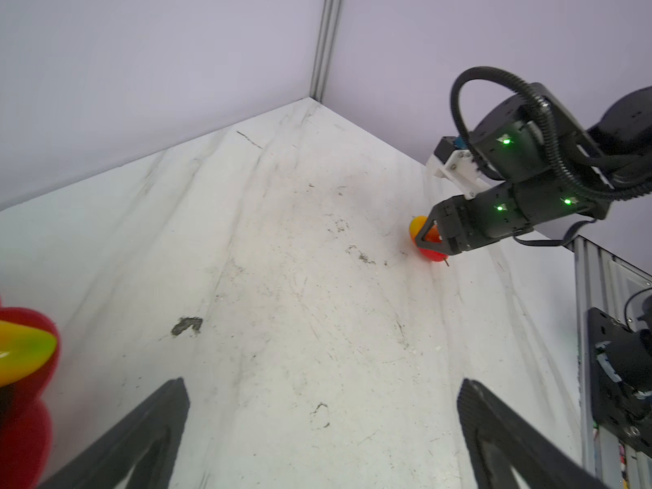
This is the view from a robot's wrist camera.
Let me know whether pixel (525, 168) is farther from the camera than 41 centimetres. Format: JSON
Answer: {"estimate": false}
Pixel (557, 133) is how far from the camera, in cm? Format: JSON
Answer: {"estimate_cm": 24}
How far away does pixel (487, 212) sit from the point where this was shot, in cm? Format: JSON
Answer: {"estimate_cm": 33}
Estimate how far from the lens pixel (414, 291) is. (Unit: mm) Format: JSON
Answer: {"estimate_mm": 409}
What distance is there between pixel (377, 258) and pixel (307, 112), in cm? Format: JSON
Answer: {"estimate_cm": 44}
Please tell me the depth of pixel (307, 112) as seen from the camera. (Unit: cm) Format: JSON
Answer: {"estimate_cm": 69}
